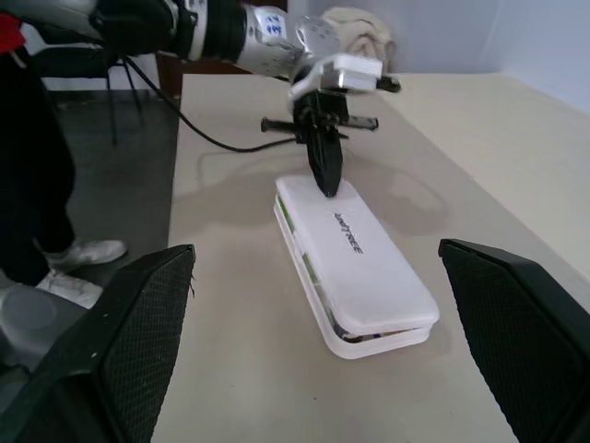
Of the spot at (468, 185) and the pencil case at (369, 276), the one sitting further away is the spot at (468, 185).
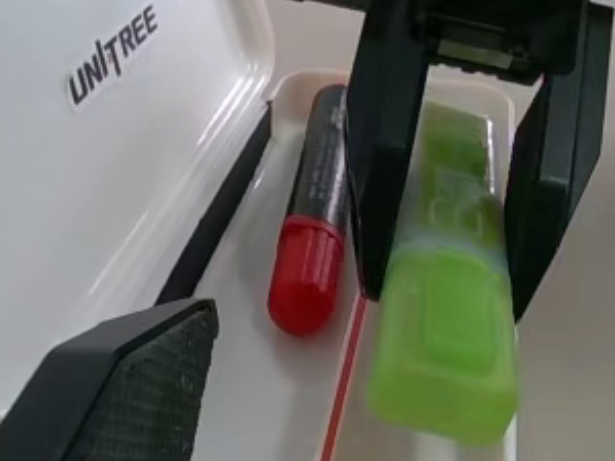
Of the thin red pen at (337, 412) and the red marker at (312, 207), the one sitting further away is the red marker.
